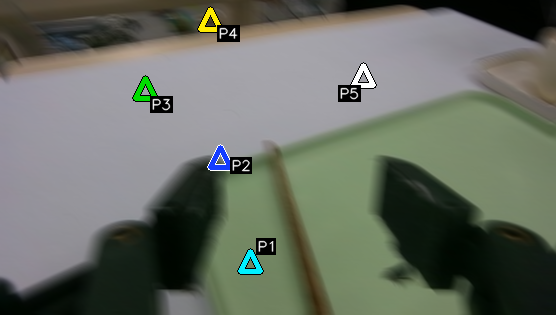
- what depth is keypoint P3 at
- approximately 33.1 cm
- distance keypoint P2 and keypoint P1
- approximately 10.3 cm
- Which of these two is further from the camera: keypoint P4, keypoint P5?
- keypoint P4
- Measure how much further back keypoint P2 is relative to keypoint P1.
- approximately 6.9 cm
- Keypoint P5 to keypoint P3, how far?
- approximately 28.0 cm
